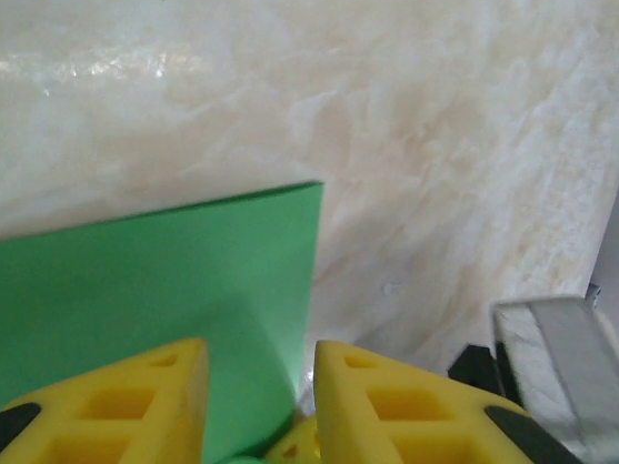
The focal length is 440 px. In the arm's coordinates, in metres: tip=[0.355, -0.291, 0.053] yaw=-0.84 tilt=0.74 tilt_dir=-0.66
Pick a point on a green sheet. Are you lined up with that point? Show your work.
Green sheet: pixel (77, 300)
Where the gripper would land if lowered straight down: (172, 294)
Offset right in the image: about -0.024 m
Offset up in the image: about 0.008 m
Image right, in the arm's axes = (cos(yaw), sin(yaw)) = (cos(-0.84), sin(-0.84)) = (0.667, -0.745)
Image up, in the arm's axes = (-sin(yaw), cos(yaw)) = (0.745, 0.667)
Move = offset right * image right + offset up * image up = -0.024 * (0.667, -0.745) + 0.008 * (0.745, 0.667) = (-0.010, 0.023) m
New position = tip + move = (0.355, -0.291) + (-0.010, 0.023) = (0.345, -0.268) m
Distance to move = sqrt((-0.010)^2 + 0.023^2) = 0.025 m
Lined up (within 0.02 m)? 0.025 >= 0.02, so no
